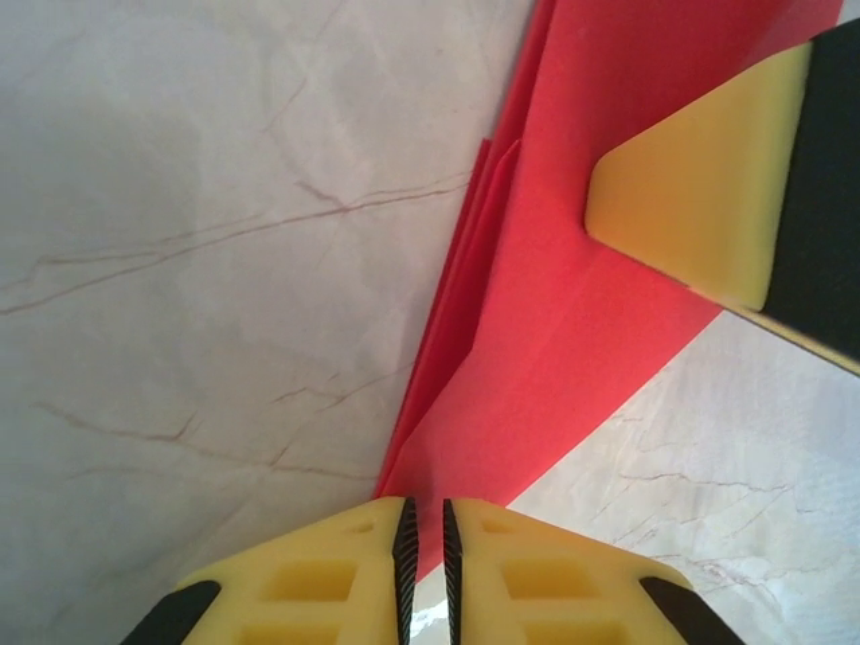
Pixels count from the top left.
What lateral offset do the fingertips have to make up to be aligned with the red paper at <578, 308>? Measure in cm. Count left as positive.
-3.1

How far must you still advance to be level with the red paper at <578, 308>? Measure in cm.
3.0

